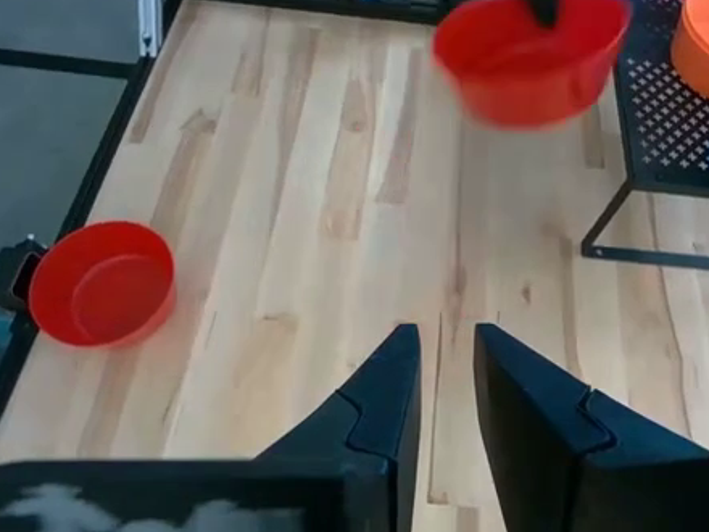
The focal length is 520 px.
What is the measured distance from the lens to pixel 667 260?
514 millimetres

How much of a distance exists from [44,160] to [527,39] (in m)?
1.639

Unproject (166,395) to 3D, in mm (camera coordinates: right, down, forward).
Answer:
(-160, 112, 472)

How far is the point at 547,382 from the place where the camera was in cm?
7.6

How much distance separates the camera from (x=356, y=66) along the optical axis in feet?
2.106

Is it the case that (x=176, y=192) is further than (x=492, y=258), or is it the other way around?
(x=176, y=192)

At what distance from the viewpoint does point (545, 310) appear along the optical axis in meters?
0.495

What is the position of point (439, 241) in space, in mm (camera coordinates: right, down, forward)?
(88, -26, 532)

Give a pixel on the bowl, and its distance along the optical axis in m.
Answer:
(529, 49), 0.363 m

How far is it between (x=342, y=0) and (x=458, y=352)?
47.3 centimetres

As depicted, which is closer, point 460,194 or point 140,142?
point 460,194

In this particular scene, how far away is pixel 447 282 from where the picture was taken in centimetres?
51.2

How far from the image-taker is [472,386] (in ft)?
1.528

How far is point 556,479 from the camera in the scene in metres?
0.065

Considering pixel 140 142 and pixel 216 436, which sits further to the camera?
pixel 140 142

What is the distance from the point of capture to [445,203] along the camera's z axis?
21.74 inches

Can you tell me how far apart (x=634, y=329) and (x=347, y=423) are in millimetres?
499

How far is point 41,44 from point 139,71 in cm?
152.7
